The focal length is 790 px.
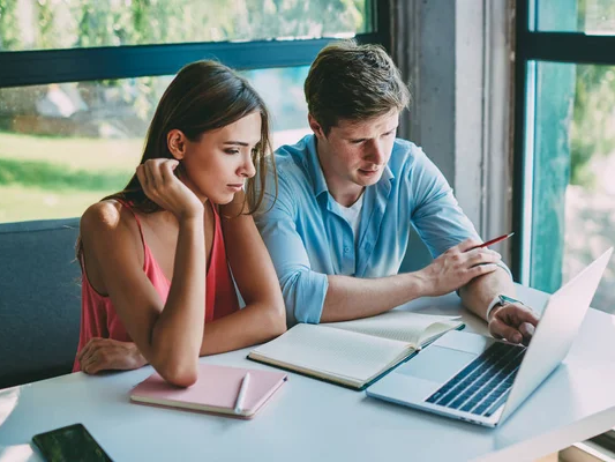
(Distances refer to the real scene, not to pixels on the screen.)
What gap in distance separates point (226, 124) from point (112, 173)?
118 centimetres

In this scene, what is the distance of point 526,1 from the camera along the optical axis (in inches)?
102

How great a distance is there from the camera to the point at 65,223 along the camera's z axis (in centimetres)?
212

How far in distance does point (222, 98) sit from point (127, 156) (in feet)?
3.86

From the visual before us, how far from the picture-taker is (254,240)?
1663mm

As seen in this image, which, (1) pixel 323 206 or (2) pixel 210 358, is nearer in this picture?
(2) pixel 210 358

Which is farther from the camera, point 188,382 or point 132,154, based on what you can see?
point 132,154

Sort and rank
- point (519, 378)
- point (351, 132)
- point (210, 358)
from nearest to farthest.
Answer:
point (519, 378) → point (210, 358) → point (351, 132)

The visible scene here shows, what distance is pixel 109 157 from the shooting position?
2.58m

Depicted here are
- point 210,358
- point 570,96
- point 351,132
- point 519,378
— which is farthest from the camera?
point 570,96

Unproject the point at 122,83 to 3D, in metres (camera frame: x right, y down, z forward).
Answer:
(-0.59, -0.47, 2.53)

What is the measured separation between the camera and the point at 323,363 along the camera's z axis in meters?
1.37

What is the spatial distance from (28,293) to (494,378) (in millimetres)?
1263

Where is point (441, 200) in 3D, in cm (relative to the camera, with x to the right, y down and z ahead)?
(34, -8, 199)

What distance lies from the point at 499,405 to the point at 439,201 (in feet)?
2.82

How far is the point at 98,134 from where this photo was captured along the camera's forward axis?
2.55 m

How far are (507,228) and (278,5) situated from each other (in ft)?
3.63

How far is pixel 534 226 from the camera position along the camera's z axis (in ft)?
9.01

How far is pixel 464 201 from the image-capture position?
2751mm

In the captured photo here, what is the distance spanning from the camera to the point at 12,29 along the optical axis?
2346 mm

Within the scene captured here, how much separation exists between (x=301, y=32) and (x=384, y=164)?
1.15 meters

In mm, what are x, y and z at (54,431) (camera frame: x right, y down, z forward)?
(-370, 293, 1163)

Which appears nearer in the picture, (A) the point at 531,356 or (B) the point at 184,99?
(A) the point at 531,356
